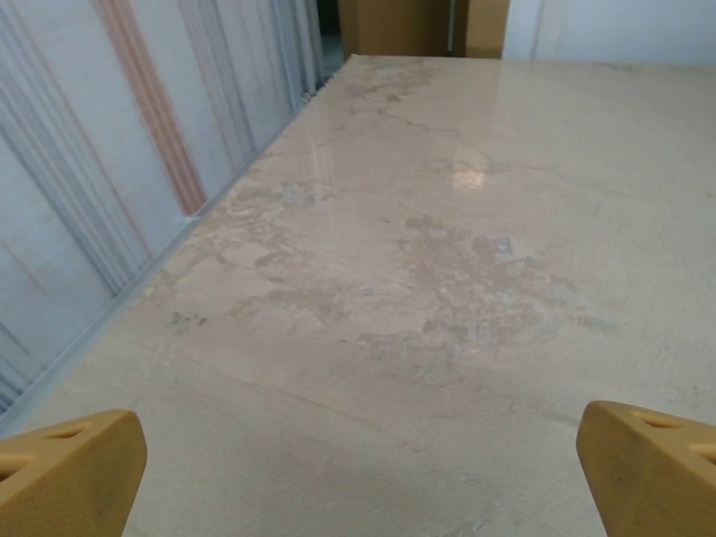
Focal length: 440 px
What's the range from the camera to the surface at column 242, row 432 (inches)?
8.2 inches
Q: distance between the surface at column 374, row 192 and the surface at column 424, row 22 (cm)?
113.0 centimeters
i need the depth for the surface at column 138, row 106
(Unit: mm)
344 millimeters
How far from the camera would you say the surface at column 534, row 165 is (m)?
0.354 meters
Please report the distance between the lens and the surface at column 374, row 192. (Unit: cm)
34.3 centimeters
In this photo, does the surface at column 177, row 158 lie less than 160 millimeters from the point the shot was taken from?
no
